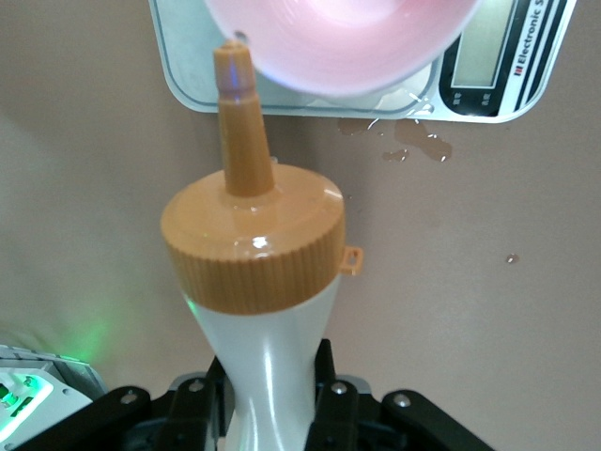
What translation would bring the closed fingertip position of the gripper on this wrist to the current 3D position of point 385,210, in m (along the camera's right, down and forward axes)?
(0.070, -0.071, 0.098)

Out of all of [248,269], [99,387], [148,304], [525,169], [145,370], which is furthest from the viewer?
[99,387]

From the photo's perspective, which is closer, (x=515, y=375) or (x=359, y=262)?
(x=359, y=262)

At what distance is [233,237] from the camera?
0.09 metres

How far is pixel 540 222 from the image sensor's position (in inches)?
9.49

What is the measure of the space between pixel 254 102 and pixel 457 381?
35.2 cm

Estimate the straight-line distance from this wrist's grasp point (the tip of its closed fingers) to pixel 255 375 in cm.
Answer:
5.7

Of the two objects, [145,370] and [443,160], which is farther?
[145,370]

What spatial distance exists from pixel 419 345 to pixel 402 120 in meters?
0.21

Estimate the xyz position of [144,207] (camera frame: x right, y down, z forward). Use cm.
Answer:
(-13.5, -1.7, 30.7)

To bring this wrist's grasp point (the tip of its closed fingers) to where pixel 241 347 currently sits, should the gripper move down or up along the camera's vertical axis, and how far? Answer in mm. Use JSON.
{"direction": "up", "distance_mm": 26}

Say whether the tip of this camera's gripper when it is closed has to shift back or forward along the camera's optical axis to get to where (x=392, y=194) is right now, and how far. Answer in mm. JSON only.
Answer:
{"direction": "forward", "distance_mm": 89}

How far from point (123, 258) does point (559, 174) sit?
36.1cm

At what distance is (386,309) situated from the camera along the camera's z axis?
31.3cm

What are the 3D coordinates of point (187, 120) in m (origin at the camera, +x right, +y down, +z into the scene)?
(-0.081, -0.075, 0.255)

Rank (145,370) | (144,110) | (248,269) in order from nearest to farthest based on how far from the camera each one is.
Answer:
(248,269) < (144,110) < (145,370)

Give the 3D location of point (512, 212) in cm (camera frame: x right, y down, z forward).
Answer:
(14.0, -0.9, 24.1)

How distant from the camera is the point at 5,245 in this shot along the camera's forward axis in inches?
14.88

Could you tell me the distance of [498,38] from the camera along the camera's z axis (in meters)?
0.17

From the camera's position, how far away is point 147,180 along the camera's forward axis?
29.1 centimetres

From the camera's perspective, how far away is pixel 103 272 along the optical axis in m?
0.37

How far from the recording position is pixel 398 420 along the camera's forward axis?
0.10m

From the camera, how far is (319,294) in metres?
0.10

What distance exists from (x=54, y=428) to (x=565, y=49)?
266 mm

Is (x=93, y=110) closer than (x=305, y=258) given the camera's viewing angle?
No

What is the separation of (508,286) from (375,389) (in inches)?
7.17

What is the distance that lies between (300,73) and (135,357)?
1.363 ft
